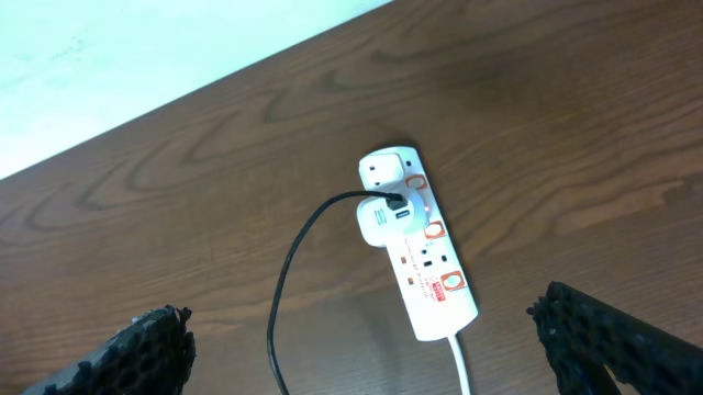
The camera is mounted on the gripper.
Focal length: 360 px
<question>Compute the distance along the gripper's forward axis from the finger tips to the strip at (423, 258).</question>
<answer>9.2 inches</answer>
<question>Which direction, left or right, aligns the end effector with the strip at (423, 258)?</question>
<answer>right</answer>
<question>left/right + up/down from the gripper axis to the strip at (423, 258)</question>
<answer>right by 3.0 inches, down by 5.4 inches</answer>
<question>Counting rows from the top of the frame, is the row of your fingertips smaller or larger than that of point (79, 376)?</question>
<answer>smaller</answer>
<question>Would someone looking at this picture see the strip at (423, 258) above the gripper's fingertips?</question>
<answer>yes</answer>
